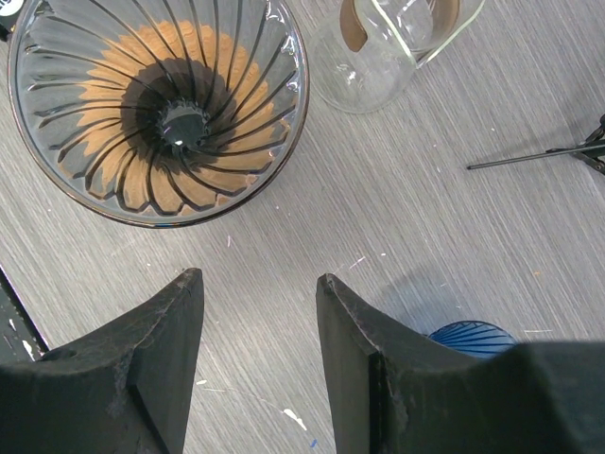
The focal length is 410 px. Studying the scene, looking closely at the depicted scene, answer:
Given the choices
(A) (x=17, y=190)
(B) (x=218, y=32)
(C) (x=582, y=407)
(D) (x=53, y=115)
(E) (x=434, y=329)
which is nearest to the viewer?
(C) (x=582, y=407)

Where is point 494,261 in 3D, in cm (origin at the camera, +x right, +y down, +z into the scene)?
(17.6, 3.2, 39.1)

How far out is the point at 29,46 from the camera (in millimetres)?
142

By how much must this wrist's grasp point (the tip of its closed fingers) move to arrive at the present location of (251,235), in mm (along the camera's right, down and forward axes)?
(-28, -12, 203)

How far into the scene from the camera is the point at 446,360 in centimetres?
7.3

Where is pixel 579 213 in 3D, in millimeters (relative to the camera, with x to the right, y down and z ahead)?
(258, -13, 405)

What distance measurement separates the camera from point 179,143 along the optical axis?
217mm

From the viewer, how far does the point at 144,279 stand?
33.6 cm

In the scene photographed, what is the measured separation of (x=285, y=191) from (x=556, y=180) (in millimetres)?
254

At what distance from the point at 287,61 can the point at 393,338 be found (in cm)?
11.9

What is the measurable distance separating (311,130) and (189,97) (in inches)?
6.30

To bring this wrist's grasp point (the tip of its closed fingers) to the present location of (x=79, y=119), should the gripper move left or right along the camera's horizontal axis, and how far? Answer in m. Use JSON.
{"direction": "left", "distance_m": 0.078}

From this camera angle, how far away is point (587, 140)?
396 millimetres

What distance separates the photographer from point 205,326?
1.134ft

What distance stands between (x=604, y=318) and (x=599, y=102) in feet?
0.67

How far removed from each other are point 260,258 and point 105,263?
0.430ft

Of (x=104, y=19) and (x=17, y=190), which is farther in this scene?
(x=17, y=190)

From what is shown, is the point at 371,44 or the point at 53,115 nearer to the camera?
the point at 53,115

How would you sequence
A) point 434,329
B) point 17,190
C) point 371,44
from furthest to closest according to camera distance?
point 434,329 > point 17,190 > point 371,44

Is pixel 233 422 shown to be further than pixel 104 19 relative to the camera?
Yes

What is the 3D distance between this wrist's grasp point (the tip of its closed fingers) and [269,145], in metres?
0.06

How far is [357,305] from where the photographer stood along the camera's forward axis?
10.9 centimetres

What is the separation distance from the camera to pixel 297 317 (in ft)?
1.18

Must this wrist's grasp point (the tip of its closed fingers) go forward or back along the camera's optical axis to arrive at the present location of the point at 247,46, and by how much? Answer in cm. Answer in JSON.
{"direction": "forward", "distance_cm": 2.7}

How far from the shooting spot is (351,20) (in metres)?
0.27

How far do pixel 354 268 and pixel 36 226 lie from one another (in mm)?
273

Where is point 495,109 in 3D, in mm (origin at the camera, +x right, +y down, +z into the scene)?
(175, -107, 389)
